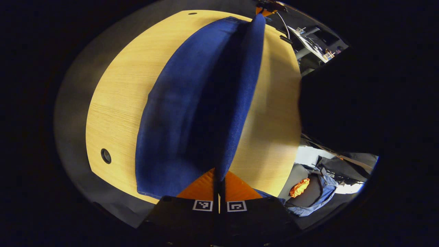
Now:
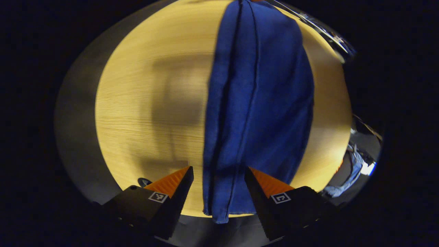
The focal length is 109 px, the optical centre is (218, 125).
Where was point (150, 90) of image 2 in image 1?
[131, 93]
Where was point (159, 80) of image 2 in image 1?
[136, 89]
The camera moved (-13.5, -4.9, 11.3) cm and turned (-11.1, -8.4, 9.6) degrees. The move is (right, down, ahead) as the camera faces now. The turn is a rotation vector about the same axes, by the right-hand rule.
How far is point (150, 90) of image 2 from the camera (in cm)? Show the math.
Match in image 1: (131, 93)
Lens distortion: too large to triangulate
Estimated depth ~ 14.1 cm
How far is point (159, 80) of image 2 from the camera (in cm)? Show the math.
Match in image 1: (136, 89)
Lens distortion: too large to triangulate
Estimated depth ~ 13.9 cm
